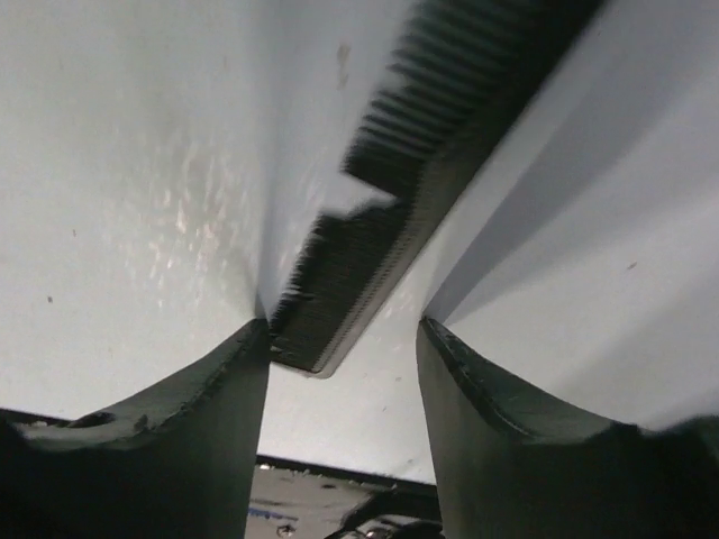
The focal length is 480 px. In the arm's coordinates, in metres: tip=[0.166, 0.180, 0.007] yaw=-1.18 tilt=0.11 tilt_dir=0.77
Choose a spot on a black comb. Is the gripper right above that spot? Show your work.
Black comb: pixel (481, 47)
Going straight down, the gripper lands at: (342, 327)
Offset right in the image ≈ 0.026 m
Offset up in the image ≈ 0.086 m
Image right, in the arm's axes = (cos(yaw), sin(yaw)) = (cos(-1.18), sin(-1.18)) = (0.381, -0.925)
Image up, in the arm's axes = (-sin(yaw), cos(yaw)) = (0.925, 0.381)
Move = offset right × image right + offset up × image up = 0.026 × (0.381, -0.925) + 0.086 × (0.925, 0.381) = (0.089, 0.009) m
Target = tip + move = (0.166, 0.180) + (0.089, 0.009) = (0.255, 0.189) m
Distance to move = √(0.089² + 0.009²) = 0.089 m
Lined up (within 0.02 m)? 0.089 ≥ 0.02, so no
